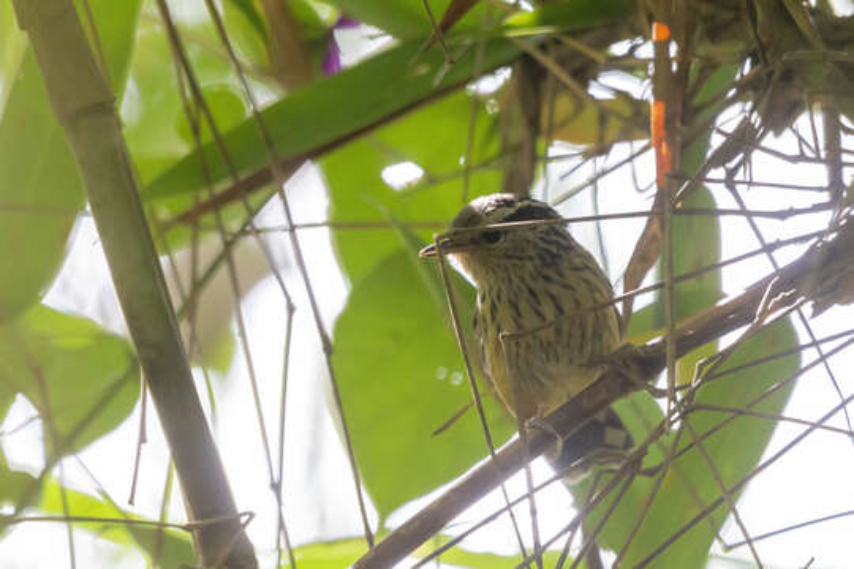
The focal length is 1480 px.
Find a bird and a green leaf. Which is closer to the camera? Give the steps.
Bird: pixel (540, 316), depth: about 42.7 cm
Green leaf: pixel (329, 113), depth: about 34.2 cm
Depths: 34.2 < 42.7
Answer: green leaf
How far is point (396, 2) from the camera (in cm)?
34.3
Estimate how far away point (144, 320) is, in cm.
26.9
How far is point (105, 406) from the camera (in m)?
0.334
